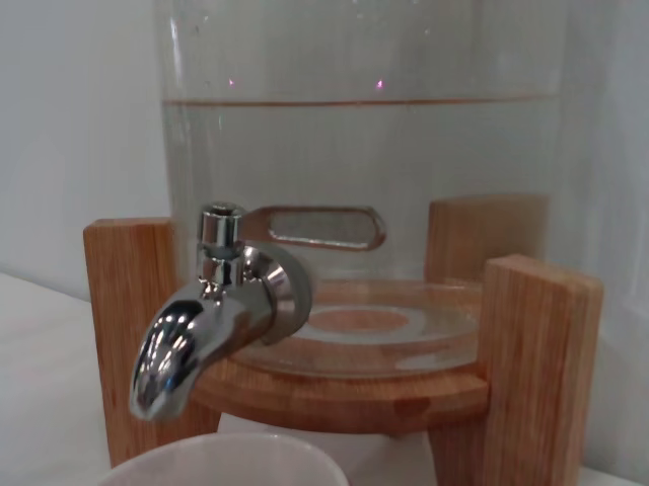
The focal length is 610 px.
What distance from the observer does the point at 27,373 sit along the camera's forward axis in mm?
435

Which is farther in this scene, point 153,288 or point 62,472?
point 62,472

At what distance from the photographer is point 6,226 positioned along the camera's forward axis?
2.068ft

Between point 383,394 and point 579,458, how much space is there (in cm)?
6.3

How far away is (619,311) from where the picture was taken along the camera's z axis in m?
0.305

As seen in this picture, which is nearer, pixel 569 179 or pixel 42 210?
pixel 569 179

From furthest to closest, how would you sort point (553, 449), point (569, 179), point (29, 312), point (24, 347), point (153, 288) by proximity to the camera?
point (29, 312) > point (24, 347) > point (569, 179) > point (153, 288) > point (553, 449)

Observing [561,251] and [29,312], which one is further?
[29,312]

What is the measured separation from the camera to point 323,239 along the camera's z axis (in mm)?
153

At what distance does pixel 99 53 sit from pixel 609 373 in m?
0.418

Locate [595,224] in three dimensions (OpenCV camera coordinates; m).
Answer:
(0.129, -0.010, 0.301)

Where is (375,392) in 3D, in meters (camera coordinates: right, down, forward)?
(0.014, 0.046, 0.193)

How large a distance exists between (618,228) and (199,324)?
218 millimetres

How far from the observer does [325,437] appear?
0.351 m

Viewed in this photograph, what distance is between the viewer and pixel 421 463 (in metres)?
0.327

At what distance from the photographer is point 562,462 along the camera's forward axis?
186 mm

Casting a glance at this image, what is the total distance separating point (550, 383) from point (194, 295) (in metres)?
0.105

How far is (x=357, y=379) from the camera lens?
7.83 inches

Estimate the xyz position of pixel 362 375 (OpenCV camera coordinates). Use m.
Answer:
(0.010, 0.042, 0.200)

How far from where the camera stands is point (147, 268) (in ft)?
0.806

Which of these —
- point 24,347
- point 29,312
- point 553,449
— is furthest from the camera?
point 29,312

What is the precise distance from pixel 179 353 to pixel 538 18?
19.8 centimetres

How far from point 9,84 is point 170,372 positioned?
0.505 meters
